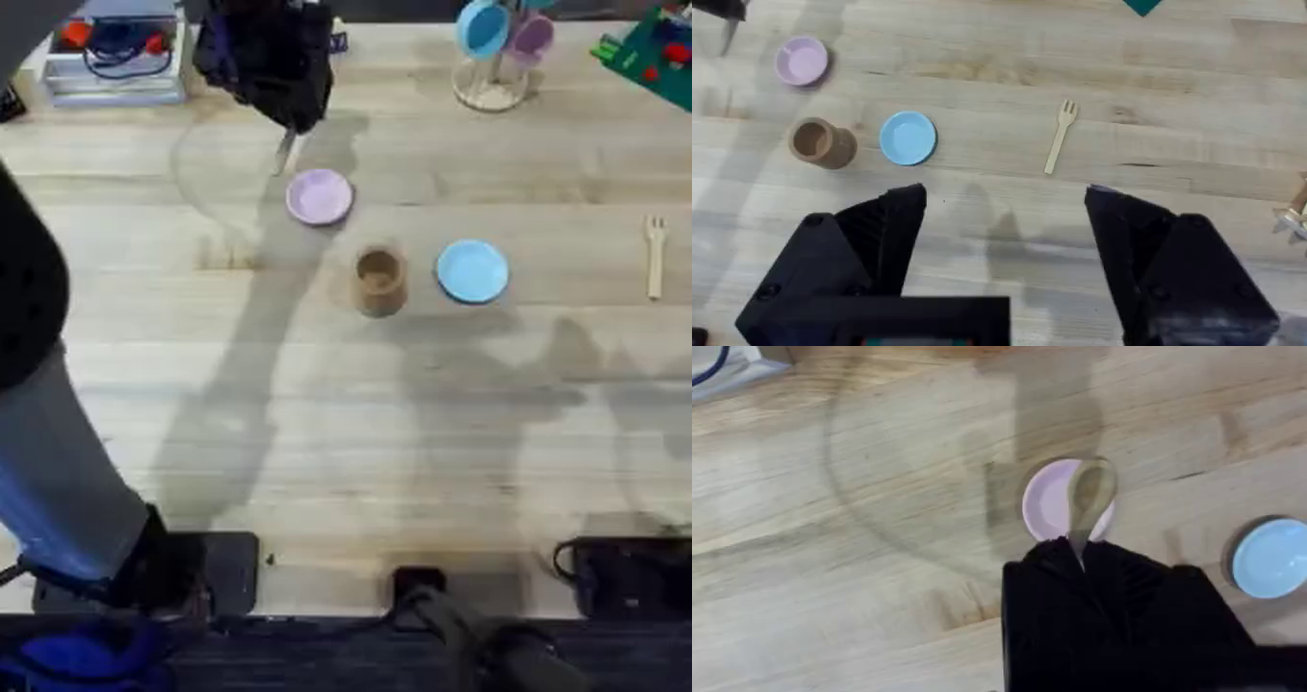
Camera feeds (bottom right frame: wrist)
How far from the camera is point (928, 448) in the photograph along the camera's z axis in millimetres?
290

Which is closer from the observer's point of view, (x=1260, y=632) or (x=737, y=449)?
(x=737, y=449)

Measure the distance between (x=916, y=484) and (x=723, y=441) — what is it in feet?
0.51

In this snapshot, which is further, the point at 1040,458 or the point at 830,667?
the point at 830,667

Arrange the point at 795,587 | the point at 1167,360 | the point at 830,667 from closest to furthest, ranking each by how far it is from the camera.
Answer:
the point at 1167,360 < the point at 795,587 < the point at 830,667

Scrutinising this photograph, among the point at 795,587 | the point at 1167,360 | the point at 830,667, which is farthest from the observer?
the point at 830,667

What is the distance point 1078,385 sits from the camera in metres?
0.28

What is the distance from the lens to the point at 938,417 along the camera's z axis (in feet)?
0.93

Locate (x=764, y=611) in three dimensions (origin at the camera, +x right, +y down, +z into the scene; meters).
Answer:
(-0.217, 0.083, 0.327)

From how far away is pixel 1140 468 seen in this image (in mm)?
304

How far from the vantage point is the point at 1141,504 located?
0.31m

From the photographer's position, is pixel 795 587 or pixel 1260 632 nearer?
pixel 795 587

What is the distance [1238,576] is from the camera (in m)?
0.33

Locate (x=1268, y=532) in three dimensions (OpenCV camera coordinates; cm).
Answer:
(25.0, 1.0, 32.1)

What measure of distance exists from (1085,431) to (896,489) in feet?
0.55

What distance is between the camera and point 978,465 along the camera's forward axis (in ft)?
0.97

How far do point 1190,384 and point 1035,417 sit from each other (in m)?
0.13

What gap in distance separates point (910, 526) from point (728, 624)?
200 millimetres

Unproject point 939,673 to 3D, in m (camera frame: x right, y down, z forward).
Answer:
(-0.058, 0.154, 0.357)

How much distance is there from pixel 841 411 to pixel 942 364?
88 millimetres

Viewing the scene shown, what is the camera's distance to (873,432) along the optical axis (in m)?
0.28

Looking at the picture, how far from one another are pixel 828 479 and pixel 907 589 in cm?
11.9

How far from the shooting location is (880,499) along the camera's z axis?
0.30 meters
